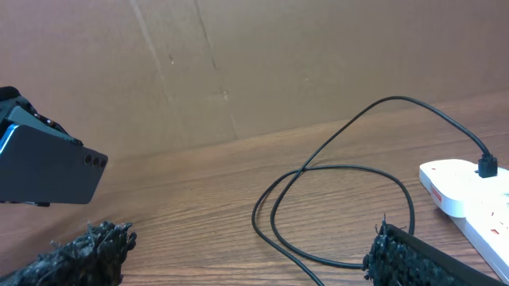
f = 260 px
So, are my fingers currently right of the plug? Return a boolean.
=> false
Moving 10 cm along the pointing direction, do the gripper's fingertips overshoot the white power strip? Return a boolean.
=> false
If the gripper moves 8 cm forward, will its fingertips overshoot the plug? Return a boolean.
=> false
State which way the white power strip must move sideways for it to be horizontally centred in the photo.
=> left
